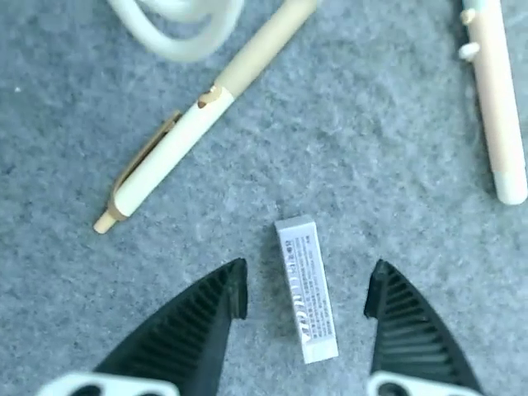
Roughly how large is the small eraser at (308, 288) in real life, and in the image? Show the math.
True span ~ 6.1 cm
Opposite edges: (294, 218), (324, 360)
Span in the image = sqrt((324 - 294)**2 + (360 - 218)**2) = 145 px
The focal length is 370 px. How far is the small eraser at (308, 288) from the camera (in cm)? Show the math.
Distance = focal length * true span / span in the image = 370 * 6.1 / 145 = 15.6 cm
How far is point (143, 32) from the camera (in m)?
0.146
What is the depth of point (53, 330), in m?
0.163
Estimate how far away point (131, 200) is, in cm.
14.8
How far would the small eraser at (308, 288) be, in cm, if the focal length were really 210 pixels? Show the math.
Distance = focal length * true span / span in the image = 210 * 6.1 / 145 = 8.8 cm
